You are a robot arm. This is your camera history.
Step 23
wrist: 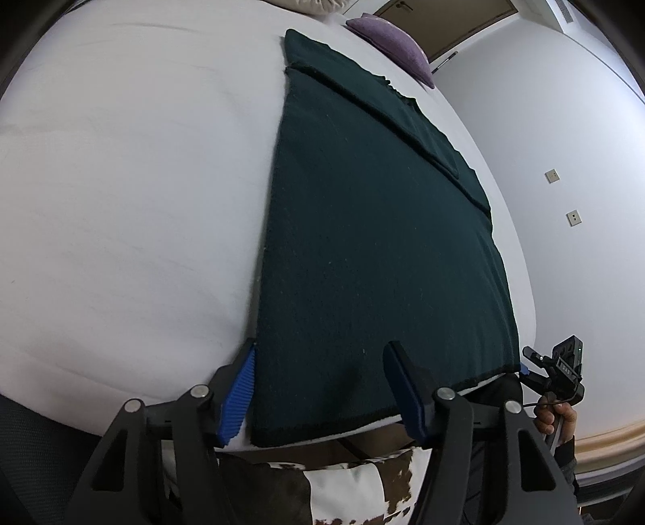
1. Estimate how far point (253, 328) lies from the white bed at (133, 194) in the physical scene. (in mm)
102mm
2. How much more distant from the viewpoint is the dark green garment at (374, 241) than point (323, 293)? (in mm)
26mm
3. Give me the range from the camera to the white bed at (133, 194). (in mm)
104mm
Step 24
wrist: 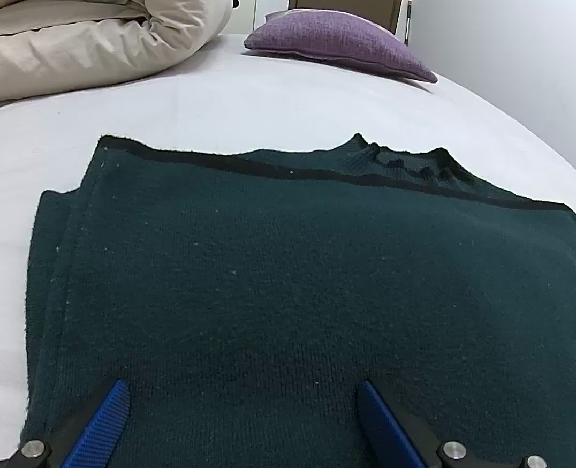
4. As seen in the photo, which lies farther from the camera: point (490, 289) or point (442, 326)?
point (490, 289)
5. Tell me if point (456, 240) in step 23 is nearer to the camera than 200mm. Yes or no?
no
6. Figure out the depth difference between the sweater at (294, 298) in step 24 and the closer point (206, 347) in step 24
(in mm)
23mm
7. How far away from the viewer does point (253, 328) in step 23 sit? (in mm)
126mm
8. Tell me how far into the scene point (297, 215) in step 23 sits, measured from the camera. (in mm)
161mm
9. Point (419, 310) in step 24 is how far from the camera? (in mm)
141mm
